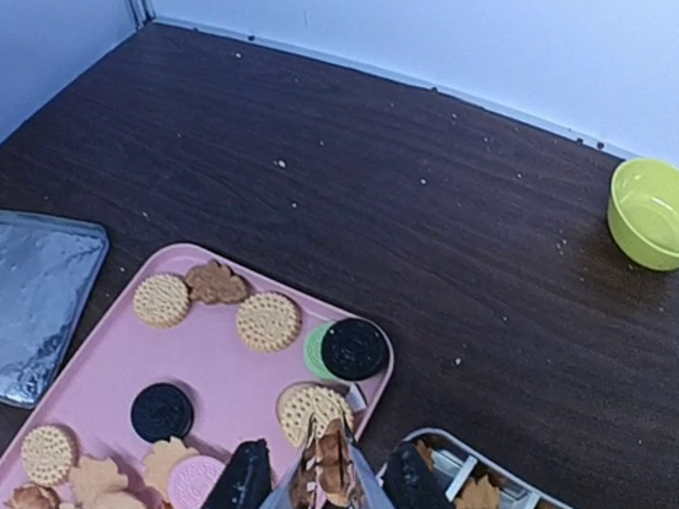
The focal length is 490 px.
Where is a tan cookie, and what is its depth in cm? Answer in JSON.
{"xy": [269, 322], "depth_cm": 35.8}
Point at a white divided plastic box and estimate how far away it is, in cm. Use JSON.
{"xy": [459, 463], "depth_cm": 25.9}
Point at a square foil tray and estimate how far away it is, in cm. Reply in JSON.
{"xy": [0, 312], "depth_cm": 38.3}
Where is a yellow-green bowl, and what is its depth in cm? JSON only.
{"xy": [662, 213], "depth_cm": 39.4}
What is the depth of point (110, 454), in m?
0.302
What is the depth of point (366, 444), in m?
0.306
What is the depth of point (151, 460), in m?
0.287
